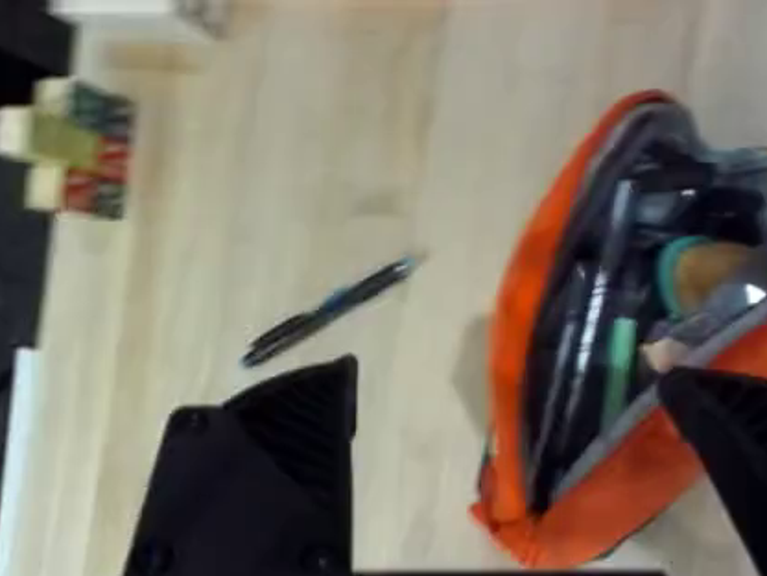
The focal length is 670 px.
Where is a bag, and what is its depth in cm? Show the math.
Position in the image: (640, 333)
Endpoints: (497, 540), (758, 149)
Size in pixels = √((758 − 497)² + (540 − 149)²) = 470 px
Real size ≈ 20.5 cm
Distance = focal length × real size / size in pixels = 670 × 20.5 / 470 = 29.2 cm
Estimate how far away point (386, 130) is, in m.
0.416
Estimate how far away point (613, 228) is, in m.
0.317
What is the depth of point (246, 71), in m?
0.463
